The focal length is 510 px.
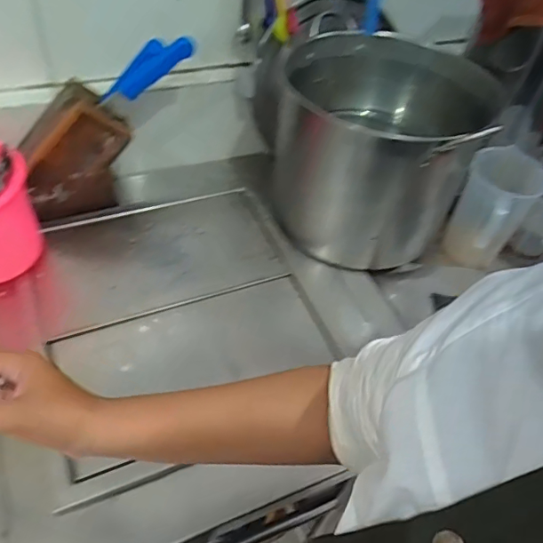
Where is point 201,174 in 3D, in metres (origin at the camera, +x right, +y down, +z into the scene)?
(-0.131, -0.180, 0.948)

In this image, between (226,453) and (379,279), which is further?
(379,279)

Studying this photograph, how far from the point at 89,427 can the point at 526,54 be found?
2.435 feet

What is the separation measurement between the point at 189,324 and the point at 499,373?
52.4 centimetres

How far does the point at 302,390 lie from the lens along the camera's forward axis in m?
0.431

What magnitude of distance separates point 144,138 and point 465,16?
0.632 m

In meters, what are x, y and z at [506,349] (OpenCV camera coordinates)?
(0.106, 0.035, 0.230)

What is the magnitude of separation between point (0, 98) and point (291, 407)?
2.196 feet

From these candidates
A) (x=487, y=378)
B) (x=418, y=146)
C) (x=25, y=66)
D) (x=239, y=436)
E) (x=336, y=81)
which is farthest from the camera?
(x=336, y=81)

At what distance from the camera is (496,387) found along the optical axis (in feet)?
0.746

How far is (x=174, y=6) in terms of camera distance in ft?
3.029

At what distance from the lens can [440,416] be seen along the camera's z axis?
244mm

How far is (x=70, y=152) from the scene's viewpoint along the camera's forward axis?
732 mm

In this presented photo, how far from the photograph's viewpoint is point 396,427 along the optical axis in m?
0.259

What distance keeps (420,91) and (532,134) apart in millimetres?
229

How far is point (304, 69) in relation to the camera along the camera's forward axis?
811mm

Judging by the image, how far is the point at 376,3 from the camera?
0.820 meters

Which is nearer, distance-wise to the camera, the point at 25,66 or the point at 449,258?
the point at 25,66

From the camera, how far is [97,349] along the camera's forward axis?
64.9cm

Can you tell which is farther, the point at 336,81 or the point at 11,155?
the point at 336,81

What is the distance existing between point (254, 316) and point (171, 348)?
0.413 ft

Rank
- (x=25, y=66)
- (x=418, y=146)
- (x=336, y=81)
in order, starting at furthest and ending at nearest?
(x=336, y=81) > (x=25, y=66) > (x=418, y=146)

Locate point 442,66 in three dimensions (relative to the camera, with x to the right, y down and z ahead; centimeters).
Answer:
(26.3, -31.6, 78.7)
